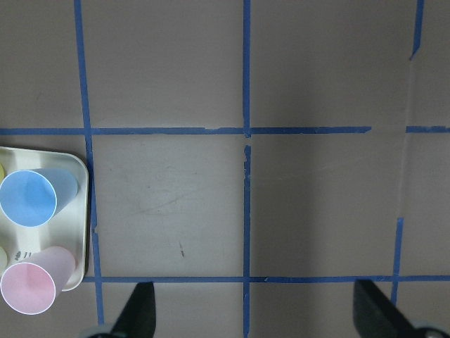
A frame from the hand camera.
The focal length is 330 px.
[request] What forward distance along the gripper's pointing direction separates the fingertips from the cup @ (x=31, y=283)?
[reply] 27.7cm.
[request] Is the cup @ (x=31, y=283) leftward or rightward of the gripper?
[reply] Left.
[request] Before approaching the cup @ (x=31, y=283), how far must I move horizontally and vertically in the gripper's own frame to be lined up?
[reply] Left 28.3cm; down 12.9cm.
